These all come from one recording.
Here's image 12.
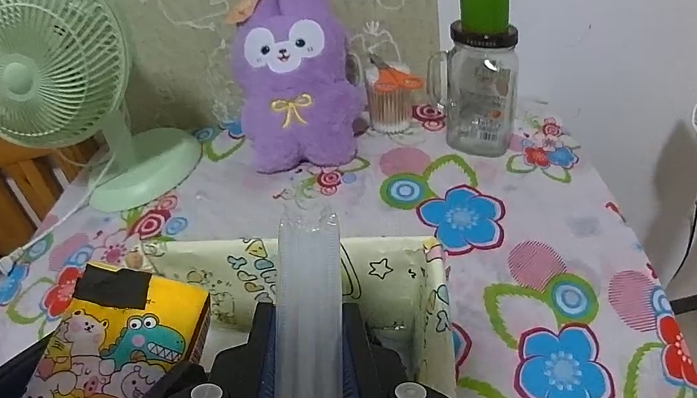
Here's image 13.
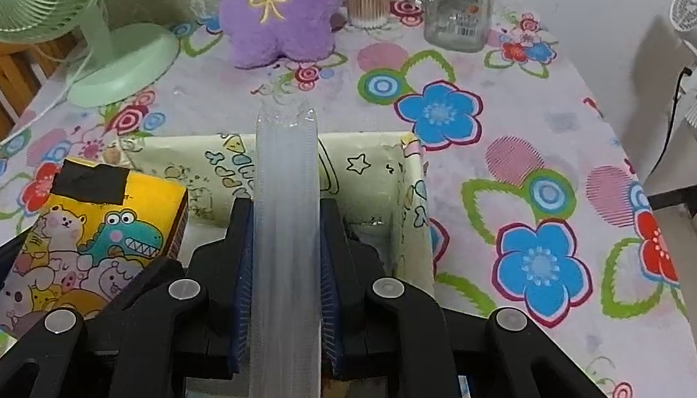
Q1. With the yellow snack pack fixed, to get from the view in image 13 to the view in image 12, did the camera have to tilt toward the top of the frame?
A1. yes

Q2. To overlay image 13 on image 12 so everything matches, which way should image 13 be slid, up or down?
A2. down

